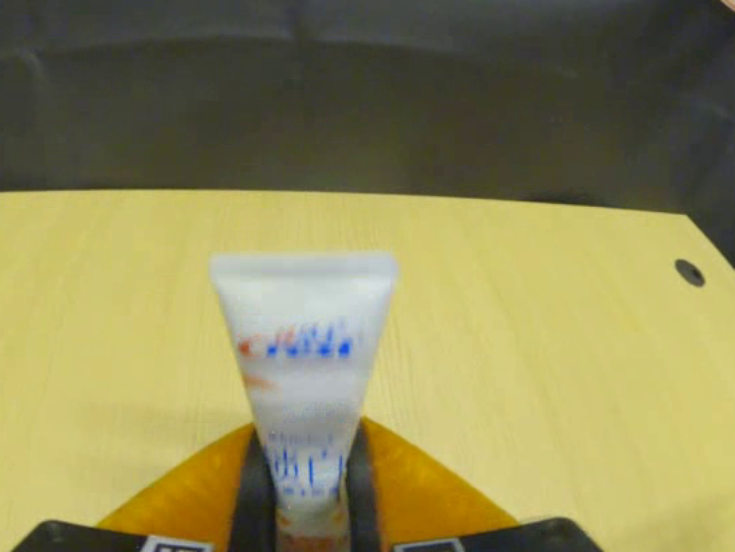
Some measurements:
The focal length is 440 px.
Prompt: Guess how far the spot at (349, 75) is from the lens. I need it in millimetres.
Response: It's 400 millimetres away.

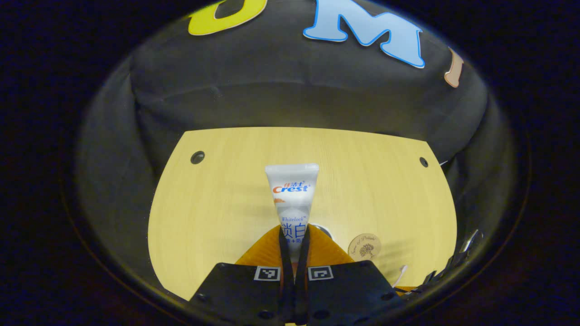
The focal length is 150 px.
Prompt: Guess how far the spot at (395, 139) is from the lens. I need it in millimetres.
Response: It's 516 millimetres away.

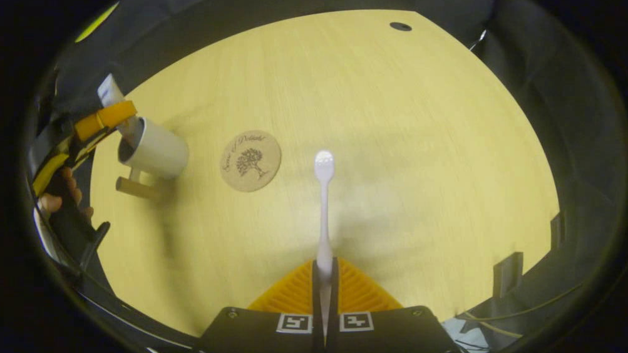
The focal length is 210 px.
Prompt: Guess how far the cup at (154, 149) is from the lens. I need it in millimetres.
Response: It's 191 millimetres away.

